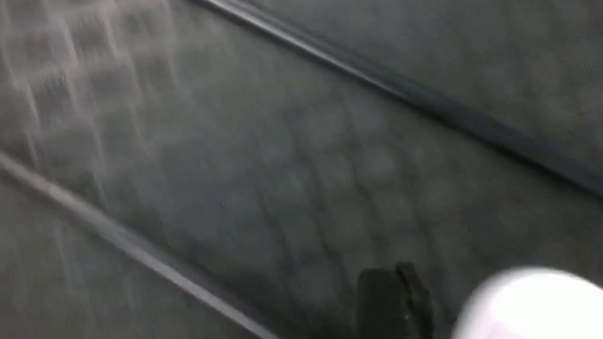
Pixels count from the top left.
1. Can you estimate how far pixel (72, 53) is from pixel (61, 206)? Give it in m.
Just about 0.033 metres.
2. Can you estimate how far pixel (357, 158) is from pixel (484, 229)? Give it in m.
Just about 0.033 metres.
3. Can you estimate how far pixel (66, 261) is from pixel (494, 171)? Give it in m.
Just about 0.096 metres.
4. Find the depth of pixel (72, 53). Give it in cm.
Pixel (72, 53) sits about 15.2 centimetres away.
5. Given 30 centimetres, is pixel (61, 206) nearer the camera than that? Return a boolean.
true
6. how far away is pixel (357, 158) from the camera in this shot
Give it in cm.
Depth: 16.1 centimetres.
